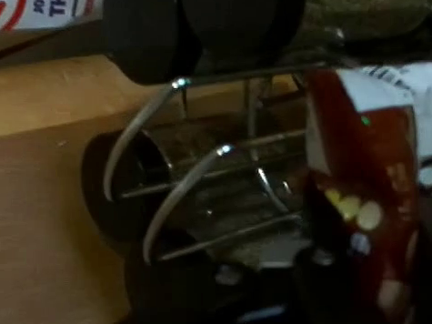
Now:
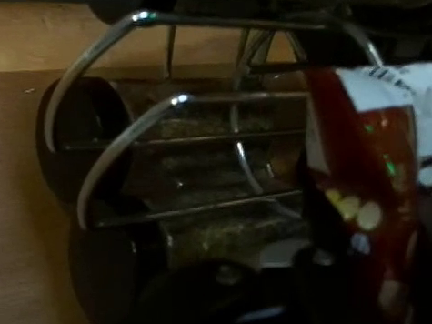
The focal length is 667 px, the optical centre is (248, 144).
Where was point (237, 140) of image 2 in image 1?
[258, 167]
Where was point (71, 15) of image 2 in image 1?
[85, 67]
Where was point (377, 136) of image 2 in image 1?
moved
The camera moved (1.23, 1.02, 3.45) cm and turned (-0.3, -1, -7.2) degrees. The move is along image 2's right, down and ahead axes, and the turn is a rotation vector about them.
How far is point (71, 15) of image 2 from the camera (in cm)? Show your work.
Match in image 1: (85, 67)
Lens distortion: small
Corrected for the turn = (85, 67) rotated by (0.3, 1, 7.2) degrees = (108, 45)
Parallax in x = 108 - 71 = 37 px
Pixels from centre = 108 - 248 = -140 px
Depth = (focal length * move right - pixels from centre * move ahead) / parallax = (667 * 1.23 - (-140) * 3.45) / 37 = (820.41 - (-483)) / 37 = 1303.41 / 37 = 35.2 cm
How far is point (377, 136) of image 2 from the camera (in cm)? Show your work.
Match in image 1: it moved, so can't triangulate
Depth by eye ~ 14.0 cm
